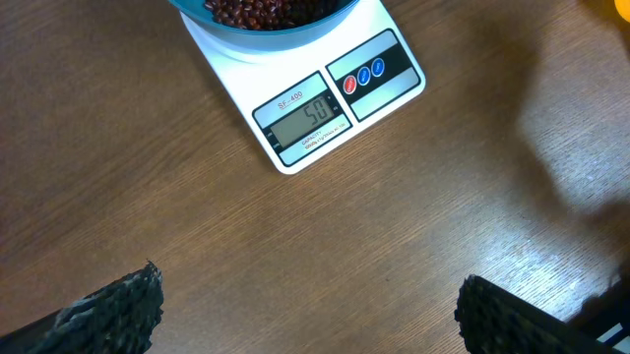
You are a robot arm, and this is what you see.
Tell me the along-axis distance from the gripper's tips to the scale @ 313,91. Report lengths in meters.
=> 0.203m
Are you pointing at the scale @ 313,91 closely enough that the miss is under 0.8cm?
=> no
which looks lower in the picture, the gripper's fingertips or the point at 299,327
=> the point at 299,327
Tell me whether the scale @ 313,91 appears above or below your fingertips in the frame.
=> above
